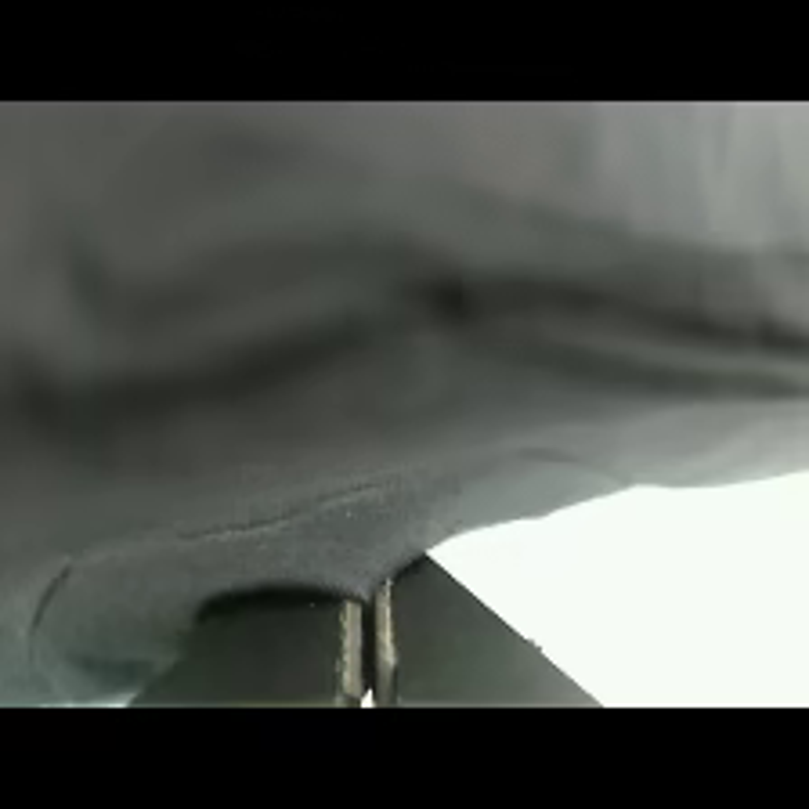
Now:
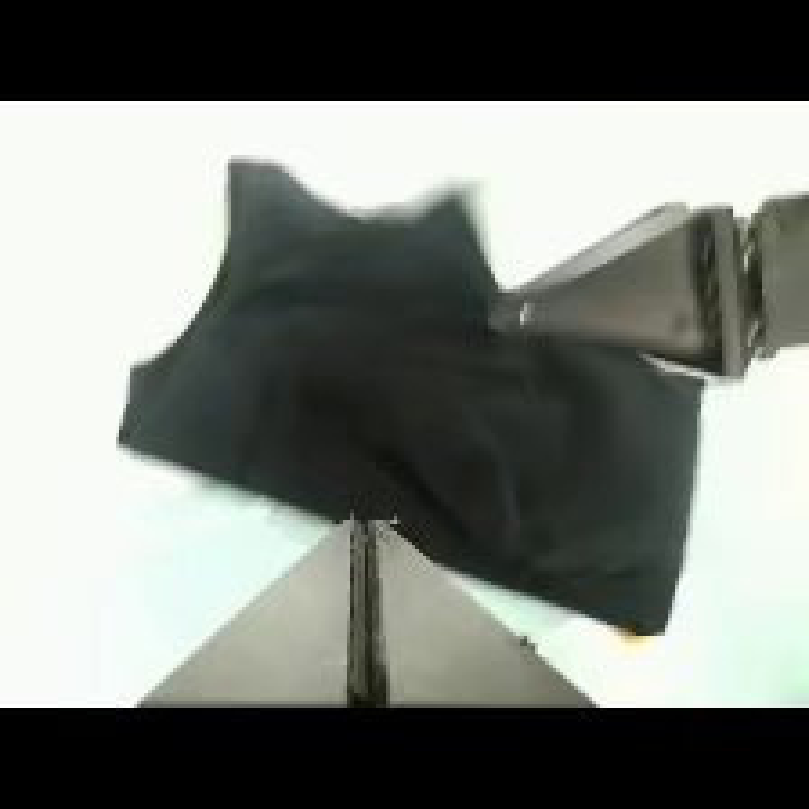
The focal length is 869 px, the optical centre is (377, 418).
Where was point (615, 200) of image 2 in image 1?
out of view
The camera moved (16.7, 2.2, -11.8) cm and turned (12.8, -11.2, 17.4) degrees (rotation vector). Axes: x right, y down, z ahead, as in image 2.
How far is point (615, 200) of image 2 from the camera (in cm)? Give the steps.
Match in image 1: out of view, so can't triangulate
Depth ~ 57.0 cm
